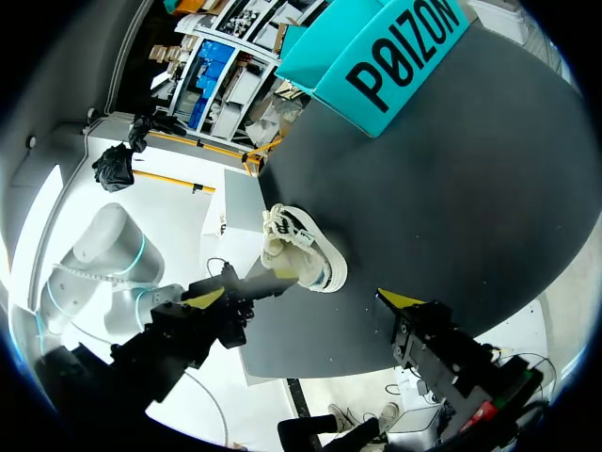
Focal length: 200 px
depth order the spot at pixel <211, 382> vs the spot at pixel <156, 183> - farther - The spot at pixel <156, 183>
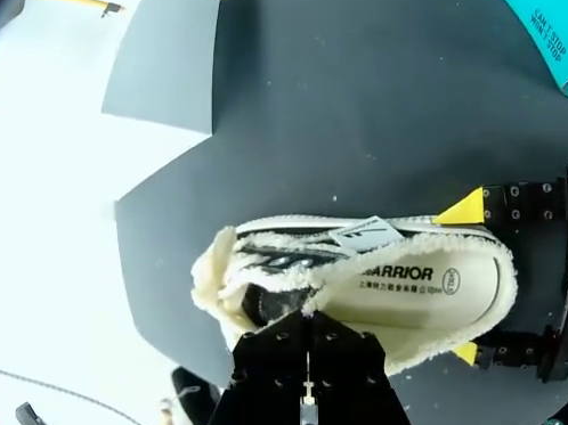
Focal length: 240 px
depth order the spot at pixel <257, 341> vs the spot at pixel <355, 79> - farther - The spot at pixel <355, 79>
